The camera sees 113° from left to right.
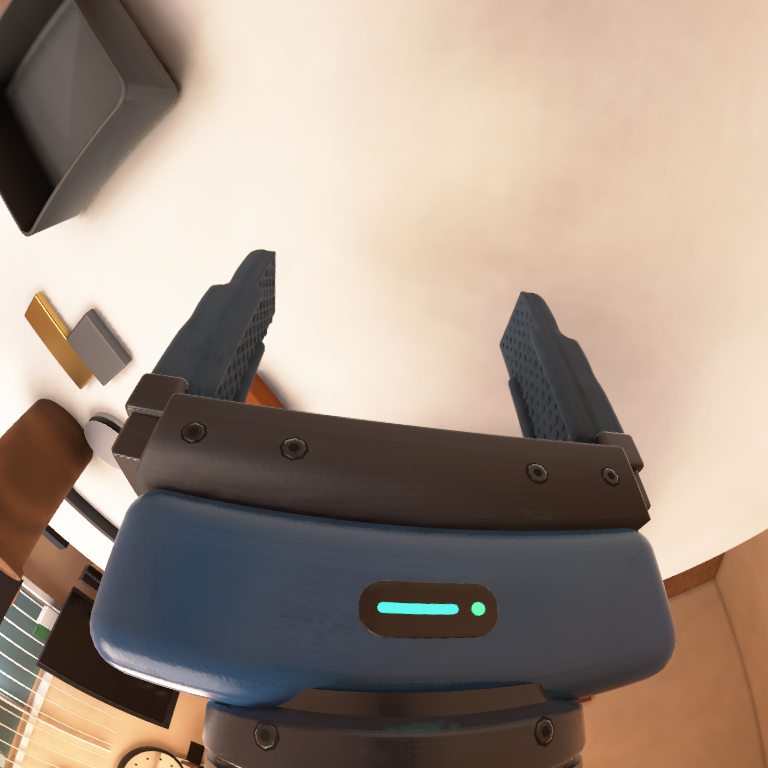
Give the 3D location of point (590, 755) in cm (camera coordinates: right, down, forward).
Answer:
(155.9, 280.5, 168.0)

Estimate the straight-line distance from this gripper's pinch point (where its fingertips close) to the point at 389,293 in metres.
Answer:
0.065

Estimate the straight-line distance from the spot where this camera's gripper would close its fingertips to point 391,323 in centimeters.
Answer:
7.3

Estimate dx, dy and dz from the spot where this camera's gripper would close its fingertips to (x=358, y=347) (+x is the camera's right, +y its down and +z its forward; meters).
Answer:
(-0.020, 0.011, 0.084)

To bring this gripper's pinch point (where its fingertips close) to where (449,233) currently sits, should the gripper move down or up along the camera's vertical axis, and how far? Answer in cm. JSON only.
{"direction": "up", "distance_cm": 4.5}

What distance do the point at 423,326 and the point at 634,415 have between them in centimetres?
17.1

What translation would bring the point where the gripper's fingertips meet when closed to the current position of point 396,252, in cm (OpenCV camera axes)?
(0.2, -3.6, 4.9)

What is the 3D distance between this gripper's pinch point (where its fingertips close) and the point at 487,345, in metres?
0.095

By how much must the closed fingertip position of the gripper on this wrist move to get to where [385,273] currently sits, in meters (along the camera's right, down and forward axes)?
(-0.004, -0.027, 0.056)

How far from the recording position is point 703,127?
0.429 ft

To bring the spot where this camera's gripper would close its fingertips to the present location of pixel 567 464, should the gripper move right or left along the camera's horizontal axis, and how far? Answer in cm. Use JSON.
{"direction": "right", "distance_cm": 3.1}

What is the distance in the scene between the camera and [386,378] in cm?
24.5

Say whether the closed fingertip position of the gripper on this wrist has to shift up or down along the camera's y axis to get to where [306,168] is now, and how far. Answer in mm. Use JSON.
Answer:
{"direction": "up", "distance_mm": 77}

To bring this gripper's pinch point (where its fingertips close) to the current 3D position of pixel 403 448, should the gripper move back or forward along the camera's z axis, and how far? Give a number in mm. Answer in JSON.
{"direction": "back", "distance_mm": 84}

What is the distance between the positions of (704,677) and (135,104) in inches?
149.63

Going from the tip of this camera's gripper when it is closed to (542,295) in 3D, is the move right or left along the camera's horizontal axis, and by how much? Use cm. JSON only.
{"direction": "right", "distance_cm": 8.4}

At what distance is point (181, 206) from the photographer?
189mm

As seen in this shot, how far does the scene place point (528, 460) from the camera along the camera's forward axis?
2.69 inches

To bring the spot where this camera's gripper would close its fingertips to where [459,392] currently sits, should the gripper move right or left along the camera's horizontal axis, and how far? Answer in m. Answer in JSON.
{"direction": "right", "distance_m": 0.043}

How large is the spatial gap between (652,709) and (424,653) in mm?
3580
